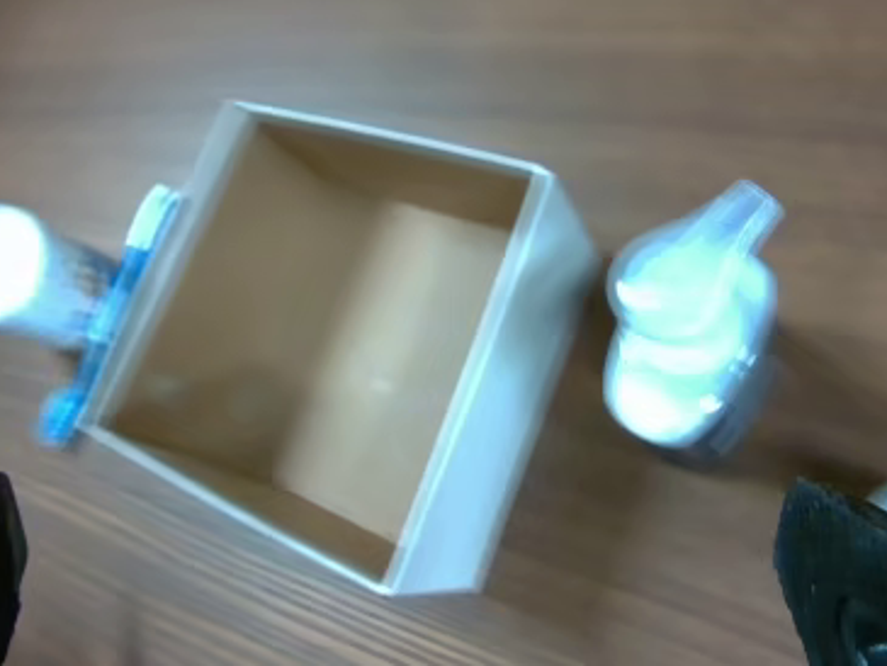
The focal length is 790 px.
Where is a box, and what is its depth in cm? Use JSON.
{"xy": [334, 365], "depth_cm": 46.0}
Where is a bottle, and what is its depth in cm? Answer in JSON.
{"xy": [688, 280], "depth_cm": 23.5}
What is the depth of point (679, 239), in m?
0.243
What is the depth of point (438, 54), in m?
0.517
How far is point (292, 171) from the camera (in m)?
0.470
